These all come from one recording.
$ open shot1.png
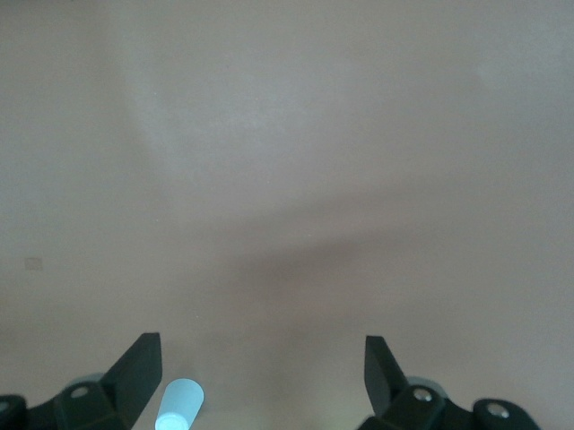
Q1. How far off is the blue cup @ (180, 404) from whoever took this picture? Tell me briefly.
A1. The blue cup @ (180, 404) sits 23.3 inches from the camera.

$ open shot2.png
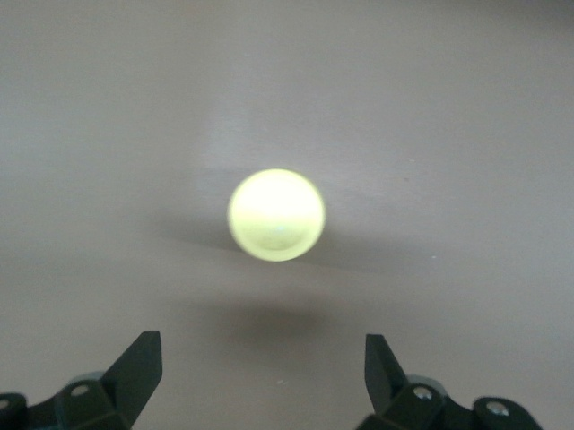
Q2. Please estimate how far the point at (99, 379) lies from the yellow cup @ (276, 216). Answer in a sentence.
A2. Going straight from the point at (99, 379) to the yellow cup @ (276, 216) covers 4.7 inches.

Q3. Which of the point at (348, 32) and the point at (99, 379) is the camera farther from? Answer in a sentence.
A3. Checking the point at (348, 32) against the point at (99, 379), the farther from the camera turns out to be the point at (348, 32).

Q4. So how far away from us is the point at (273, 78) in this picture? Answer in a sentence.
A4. The point at (273, 78) has a depth from the camera of 11.2 inches.

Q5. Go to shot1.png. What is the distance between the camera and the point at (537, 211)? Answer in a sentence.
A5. The point at (537, 211) has a depth from the camera of 24.3 inches.

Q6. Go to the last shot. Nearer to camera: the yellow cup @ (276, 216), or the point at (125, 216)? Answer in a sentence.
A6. In the depth comparison of the yellow cup @ (276, 216) and the point at (125, 216), the closer one is the yellow cup @ (276, 216).

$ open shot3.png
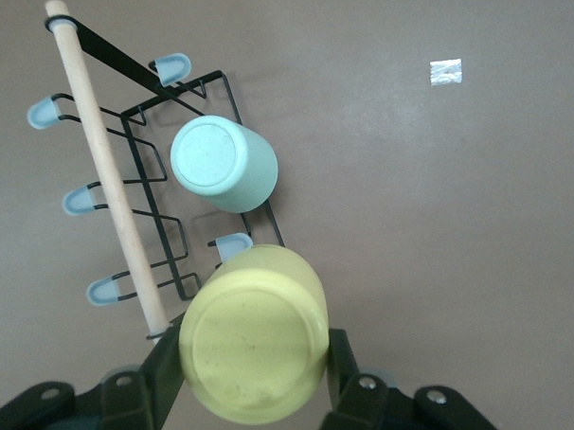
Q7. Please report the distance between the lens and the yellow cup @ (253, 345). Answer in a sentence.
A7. The yellow cup @ (253, 345) appears at a camera distance of 5.3 inches.

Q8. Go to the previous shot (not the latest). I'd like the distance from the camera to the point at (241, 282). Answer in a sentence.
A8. Looking through the camera, the point at (241, 282) is about 11.4 inches away.

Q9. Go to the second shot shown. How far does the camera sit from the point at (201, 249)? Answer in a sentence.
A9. The estimated depth of the point at (201, 249) from the camera is 11.4 inches.

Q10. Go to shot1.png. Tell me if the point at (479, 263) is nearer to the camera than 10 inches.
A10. no

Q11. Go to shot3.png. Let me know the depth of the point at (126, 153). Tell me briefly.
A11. The point at (126, 153) sits 16.8 inches from the camera.

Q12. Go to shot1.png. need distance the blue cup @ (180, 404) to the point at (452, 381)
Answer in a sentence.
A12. The real-world distance between the blue cup @ (180, 404) and the point at (452, 381) is approximately 20.2 inches.

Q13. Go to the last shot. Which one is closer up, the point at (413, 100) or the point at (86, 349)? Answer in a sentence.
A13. The nearer to the camera, of the point at (413, 100) and the point at (86, 349), is the point at (413, 100).

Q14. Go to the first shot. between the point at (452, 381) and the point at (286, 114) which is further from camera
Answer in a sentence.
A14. Measured from the camera, the farther of the point at (452, 381) and the point at (286, 114) is the point at (452, 381).

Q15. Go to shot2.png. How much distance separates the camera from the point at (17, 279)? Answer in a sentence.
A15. Measured from the camera, the point at (17, 279) is 11.5 inches away.

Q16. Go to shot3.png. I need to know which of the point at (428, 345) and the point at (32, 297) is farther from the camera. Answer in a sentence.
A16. As for the point at (428, 345) and the point at (32, 297), the farther away is the point at (32, 297).

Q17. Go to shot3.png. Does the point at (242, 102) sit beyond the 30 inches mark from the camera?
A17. no

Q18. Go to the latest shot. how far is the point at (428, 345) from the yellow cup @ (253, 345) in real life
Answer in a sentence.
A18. The yellow cup @ (253, 345) and the point at (428, 345) are 12.0 inches apart.

